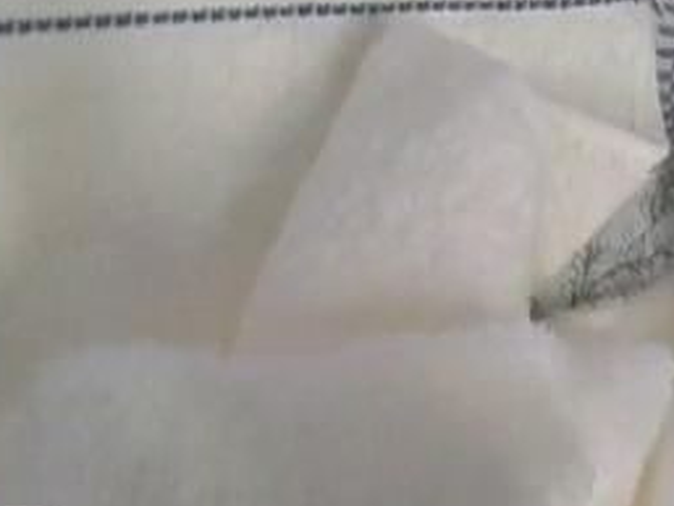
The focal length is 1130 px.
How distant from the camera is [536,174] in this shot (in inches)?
8.51

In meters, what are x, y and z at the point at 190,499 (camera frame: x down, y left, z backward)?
(0.035, 0.021, -0.160)

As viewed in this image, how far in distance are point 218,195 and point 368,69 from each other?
1.54 inches

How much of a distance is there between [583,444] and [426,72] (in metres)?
0.081

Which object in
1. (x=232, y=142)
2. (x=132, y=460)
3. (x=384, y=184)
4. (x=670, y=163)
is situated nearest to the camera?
(x=132, y=460)

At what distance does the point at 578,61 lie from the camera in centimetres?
26.0

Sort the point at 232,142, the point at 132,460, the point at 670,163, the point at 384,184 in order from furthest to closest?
the point at 670,163
the point at 232,142
the point at 384,184
the point at 132,460

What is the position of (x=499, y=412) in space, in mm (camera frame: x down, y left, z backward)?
(25, -25, -171)

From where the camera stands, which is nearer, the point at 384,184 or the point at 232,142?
the point at 384,184

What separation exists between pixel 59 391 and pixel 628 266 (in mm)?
154

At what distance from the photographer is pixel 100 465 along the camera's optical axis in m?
0.164

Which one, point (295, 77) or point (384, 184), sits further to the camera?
point (295, 77)

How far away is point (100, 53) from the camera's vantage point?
0.224m

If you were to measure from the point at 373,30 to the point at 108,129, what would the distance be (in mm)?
60

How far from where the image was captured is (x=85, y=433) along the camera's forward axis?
0.165m

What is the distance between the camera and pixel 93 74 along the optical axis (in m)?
0.223

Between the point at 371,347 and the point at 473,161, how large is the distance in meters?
0.051

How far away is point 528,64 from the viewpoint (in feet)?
0.838

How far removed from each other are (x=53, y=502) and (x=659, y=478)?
118 mm

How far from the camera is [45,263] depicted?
0.722 feet

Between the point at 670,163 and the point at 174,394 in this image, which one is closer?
the point at 174,394

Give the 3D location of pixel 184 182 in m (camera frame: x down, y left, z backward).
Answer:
(-0.014, 0.030, -0.231)

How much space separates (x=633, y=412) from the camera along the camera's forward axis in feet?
0.630
